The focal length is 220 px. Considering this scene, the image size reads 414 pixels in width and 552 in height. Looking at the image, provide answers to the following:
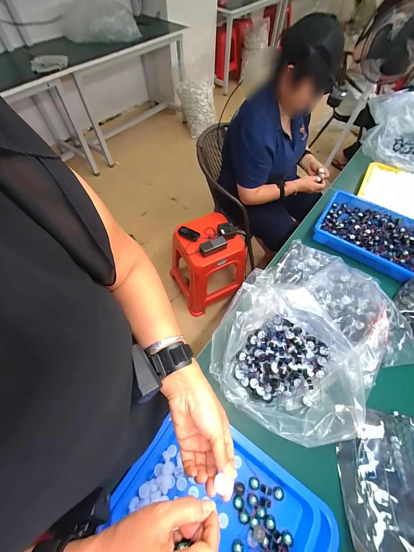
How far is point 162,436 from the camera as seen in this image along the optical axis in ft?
1.564

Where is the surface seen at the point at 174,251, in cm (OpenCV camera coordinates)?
(-18.8, -14.2, 130.3)

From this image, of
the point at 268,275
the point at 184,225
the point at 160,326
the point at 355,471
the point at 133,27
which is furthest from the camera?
the point at 133,27

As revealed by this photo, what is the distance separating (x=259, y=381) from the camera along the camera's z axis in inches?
20.93

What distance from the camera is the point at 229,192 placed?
3.629ft

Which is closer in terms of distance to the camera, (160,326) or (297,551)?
(160,326)

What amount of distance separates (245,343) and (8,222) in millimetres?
517

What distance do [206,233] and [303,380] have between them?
0.802 meters

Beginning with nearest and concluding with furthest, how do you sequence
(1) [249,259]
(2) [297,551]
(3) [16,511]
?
1. (3) [16,511]
2. (2) [297,551]
3. (1) [249,259]

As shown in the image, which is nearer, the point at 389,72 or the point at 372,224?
the point at 372,224

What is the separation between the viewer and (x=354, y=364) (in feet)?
1.677

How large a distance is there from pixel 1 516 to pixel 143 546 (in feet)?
0.418

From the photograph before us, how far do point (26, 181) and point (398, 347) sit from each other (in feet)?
2.656

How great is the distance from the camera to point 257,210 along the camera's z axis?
1.143 m

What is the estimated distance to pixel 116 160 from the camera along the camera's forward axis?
225.2cm

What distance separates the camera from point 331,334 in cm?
45.3

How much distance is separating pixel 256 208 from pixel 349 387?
86.9cm

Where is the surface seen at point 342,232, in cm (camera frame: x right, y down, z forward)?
(46.7, -14.9, 77.5)

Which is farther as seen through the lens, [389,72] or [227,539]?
[389,72]

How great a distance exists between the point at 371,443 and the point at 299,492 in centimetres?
18.6

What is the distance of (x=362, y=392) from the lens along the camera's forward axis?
49.4 cm

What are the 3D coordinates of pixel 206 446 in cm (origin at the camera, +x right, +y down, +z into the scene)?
(-0.1, 24.0, 31.5)

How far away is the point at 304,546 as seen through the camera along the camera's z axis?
1.361 ft
